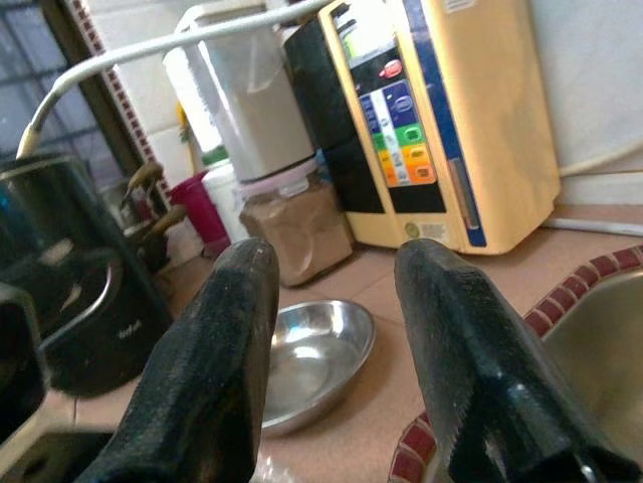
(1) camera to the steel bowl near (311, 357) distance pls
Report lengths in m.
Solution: Roughly 0.359 m from the viewpoint.
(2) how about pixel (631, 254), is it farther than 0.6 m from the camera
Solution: No.
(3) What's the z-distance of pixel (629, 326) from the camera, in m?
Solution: 0.327 m.
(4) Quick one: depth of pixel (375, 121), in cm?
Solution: Around 40.8 cm.
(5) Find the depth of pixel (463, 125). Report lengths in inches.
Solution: Maybe 13.2 in.
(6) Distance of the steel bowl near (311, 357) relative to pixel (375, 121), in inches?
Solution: The distance is about 9.5 in.
